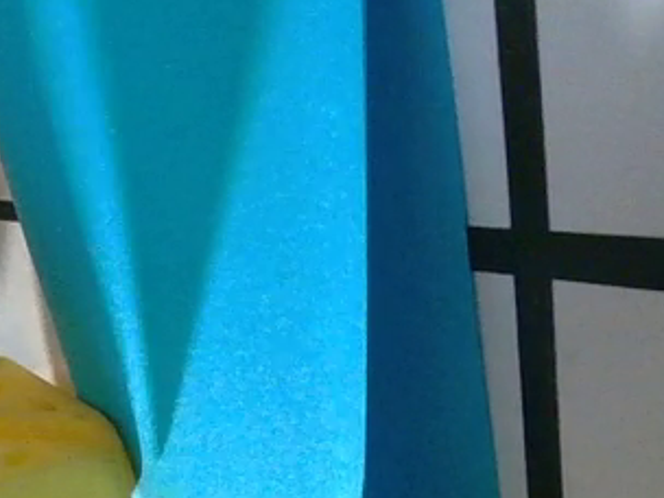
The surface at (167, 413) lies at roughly 5 inches from the camera.
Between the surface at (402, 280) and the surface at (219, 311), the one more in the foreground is the surface at (402, 280).
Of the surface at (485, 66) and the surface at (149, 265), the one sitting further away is the surface at (149, 265).
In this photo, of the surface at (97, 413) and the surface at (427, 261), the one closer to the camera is the surface at (427, 261).
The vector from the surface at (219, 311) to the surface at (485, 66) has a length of 2 inches.
